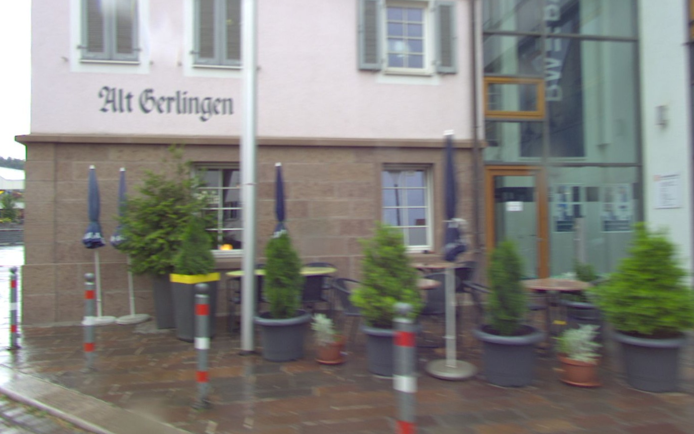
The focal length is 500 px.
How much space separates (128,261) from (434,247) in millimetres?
4657

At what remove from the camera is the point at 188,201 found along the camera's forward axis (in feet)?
21.2

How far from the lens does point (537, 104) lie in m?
10.1

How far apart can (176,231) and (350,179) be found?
2777 millimetres

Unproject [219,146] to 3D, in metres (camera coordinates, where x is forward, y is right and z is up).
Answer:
(7.63, -1.93, 1.04)

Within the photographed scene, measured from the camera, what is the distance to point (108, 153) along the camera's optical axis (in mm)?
7418

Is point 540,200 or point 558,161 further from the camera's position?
point 540,200

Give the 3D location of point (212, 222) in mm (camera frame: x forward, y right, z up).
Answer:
(6744, -1784, -69)

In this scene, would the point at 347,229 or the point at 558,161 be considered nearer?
the point at 347,229

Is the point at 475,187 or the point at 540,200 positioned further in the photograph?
the point at 540,200

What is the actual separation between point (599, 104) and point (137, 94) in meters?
8.78

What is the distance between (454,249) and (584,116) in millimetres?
7611

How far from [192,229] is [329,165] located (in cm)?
268

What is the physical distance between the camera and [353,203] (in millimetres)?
7934

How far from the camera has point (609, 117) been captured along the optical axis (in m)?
9.99

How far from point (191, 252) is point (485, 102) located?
5389 mm

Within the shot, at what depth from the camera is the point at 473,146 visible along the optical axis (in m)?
8.22

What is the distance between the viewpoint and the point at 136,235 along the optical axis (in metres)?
6.25

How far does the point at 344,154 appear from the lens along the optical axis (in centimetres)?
790

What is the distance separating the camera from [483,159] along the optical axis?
8.27m

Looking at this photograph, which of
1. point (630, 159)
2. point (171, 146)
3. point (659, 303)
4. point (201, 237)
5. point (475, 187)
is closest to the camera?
point (201, 237)

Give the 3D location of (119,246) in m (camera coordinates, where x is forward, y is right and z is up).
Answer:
(6.60, -2.94, -0.37)

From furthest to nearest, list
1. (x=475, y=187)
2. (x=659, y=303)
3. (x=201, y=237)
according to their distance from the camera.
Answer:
(x=659, y=303), (x=475, y=187), (x=201, y=237)
